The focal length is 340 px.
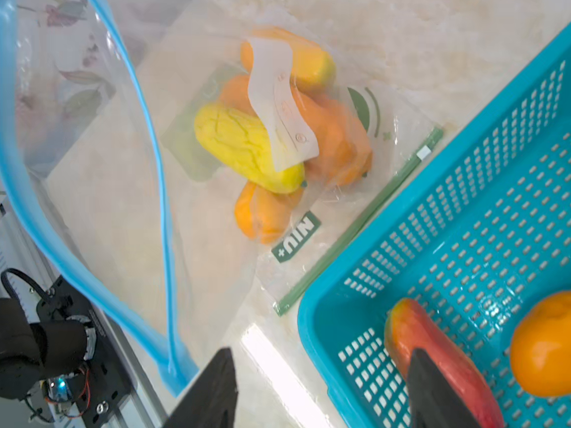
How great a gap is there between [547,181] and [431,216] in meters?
0.128

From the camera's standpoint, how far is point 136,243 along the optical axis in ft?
1.672

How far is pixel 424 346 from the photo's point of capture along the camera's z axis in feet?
0.916

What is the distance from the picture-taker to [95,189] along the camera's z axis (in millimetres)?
566

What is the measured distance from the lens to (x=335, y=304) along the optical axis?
29.3cm

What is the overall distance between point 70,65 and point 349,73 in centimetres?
45.8

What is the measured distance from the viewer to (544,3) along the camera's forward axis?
326mm

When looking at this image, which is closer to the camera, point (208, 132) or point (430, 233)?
point (208, 132)

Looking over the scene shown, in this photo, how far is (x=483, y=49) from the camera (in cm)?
34.8

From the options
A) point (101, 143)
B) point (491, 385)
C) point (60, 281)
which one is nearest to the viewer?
point (491, 385)

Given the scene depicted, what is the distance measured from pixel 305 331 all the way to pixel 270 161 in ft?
0.406

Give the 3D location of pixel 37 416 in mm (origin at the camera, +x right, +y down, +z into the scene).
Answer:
(-324, 248, 521)

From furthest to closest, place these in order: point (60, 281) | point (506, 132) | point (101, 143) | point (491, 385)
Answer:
point (101, 143) > point (60, 281) > point (491, 385) > point (506, 132)

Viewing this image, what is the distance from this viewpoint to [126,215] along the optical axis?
52.8 centimetres

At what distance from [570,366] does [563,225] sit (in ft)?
0.388

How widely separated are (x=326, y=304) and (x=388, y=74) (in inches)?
10.65

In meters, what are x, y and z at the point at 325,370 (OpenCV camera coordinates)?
(0.031, 0.106, 0.257)

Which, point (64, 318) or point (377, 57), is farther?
point (64, 318)

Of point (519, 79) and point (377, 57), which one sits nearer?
point (519, 79)

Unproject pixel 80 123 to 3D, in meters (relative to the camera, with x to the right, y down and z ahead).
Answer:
(-0.361, -0.155, 0.643)

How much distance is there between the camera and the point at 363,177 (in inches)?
15.10

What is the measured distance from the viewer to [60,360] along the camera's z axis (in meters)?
0.459

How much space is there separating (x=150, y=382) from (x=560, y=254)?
472mm
